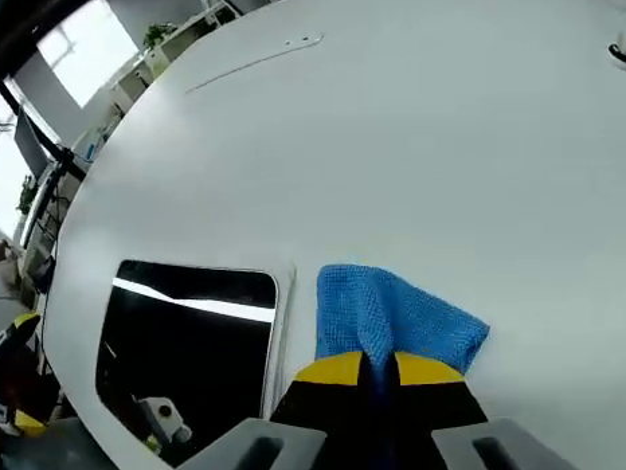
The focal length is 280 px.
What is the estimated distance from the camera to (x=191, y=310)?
0.603ft

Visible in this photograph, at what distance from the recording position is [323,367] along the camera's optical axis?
0.094m

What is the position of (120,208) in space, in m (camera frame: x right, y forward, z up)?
(-0.277, 0.333, 0.034)

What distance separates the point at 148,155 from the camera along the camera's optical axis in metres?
0.375

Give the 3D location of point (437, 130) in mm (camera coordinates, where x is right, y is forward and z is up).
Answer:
(88, 181, 76)

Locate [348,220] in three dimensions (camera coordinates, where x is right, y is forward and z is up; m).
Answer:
(0.022, 0.172, 0.009)

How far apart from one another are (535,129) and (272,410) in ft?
0.827

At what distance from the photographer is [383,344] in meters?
0.106

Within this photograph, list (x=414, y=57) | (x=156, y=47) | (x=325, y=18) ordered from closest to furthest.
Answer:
(x=414, y=57)
(x=325, y=18)
(x=156, y=47)

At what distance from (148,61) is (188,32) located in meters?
0.692

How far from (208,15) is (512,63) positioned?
438.7cm

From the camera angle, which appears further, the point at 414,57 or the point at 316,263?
the point at 414,57

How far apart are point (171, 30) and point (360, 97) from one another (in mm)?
4987

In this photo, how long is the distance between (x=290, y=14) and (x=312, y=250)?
635 millimetres

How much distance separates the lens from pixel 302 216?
0.617 ft

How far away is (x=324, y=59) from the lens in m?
0.303

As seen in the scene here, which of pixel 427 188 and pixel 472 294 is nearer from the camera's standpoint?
pixel 472 294

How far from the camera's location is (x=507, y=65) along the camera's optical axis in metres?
0.190

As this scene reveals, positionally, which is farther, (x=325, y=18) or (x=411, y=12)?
(x=325, y=18)

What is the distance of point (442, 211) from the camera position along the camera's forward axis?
0.491 ft

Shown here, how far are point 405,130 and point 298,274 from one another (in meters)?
0.129

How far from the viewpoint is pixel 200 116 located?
356 millimetres

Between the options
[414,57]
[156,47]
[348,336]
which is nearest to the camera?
[348,336]
